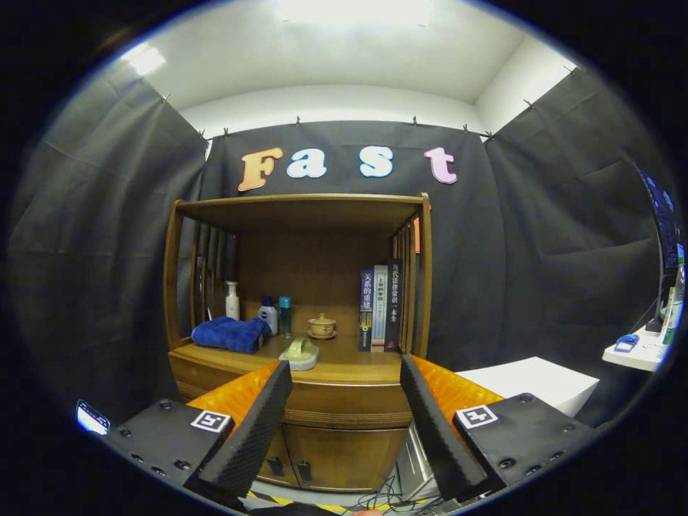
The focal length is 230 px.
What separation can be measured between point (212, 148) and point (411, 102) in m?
1.66

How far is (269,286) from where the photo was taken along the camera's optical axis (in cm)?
77.6

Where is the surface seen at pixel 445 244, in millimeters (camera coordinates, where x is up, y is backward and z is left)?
(79, -1099, -517)

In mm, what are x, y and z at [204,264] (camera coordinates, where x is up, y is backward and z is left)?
(-20, -567, 394)

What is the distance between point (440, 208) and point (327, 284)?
77.5 centimetres

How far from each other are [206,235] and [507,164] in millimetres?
1590

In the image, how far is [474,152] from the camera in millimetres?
1143

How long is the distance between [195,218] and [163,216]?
2.267 feet

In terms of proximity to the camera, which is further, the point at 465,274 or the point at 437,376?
the point at 465,274

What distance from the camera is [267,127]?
128.2 cm

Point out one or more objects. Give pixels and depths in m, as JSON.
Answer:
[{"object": "pale dish", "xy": [300, 352], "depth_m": 0.446}]

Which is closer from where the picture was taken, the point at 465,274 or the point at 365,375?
the point at 365,375

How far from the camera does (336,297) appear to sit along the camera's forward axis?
2.514 ft

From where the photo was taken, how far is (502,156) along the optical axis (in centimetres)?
106.5

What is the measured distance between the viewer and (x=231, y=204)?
446 millimetres

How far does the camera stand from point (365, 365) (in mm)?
465

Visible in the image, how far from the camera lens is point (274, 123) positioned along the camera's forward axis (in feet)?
4.64

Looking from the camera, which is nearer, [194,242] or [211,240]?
[194,242]
